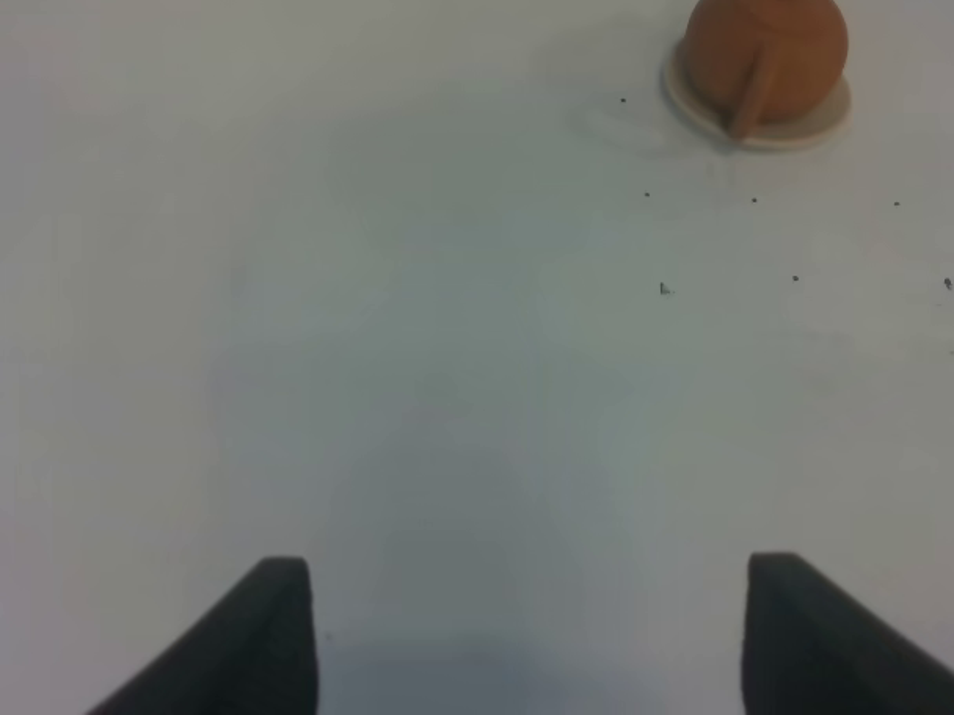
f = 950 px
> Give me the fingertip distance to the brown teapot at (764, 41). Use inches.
16.9 inches.
